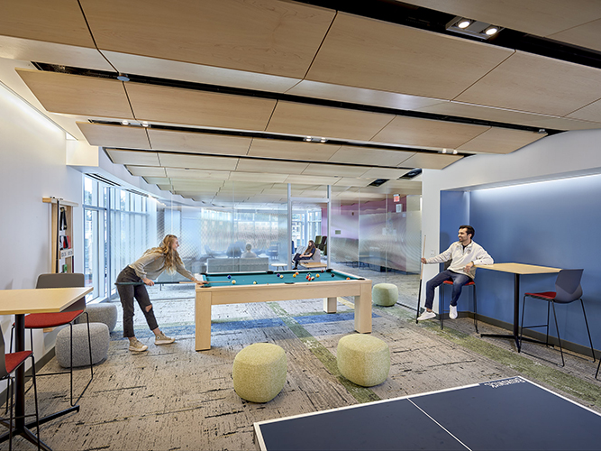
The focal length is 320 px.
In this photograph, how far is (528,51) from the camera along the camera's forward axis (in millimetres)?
2473

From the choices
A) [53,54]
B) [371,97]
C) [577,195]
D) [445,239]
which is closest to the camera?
[53,54]

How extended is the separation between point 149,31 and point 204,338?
3.41 meters

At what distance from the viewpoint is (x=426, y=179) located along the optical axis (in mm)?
6216

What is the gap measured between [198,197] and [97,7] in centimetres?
554

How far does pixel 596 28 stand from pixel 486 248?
4.17m

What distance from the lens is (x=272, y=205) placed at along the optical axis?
296 inches

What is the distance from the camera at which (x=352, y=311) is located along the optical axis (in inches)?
235

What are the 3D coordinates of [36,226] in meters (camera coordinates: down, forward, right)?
(0.02, 3.68, -3.09)

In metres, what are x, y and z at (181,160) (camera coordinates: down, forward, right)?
(-1.14, 5.53, -2.08)

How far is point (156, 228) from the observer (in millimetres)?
7140

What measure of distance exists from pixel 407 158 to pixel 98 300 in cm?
644

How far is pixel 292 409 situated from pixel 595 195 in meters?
4.51

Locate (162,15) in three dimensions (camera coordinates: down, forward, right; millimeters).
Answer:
(-1270, 1920, -837)

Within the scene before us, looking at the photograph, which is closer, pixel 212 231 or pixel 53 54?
pixel 53 54

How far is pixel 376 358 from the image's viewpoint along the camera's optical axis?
3.15 meters

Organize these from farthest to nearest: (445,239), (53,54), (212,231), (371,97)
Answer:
(212,231) → (445,239) → (371,97) → (53,54)

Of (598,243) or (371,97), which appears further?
(598,243)

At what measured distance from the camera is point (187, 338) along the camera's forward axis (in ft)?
14.7

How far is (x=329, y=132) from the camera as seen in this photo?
3.95m

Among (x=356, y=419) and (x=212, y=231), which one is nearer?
(x=356, y=419)

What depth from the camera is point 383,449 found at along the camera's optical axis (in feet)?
4.23

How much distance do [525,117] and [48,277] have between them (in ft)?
18.1
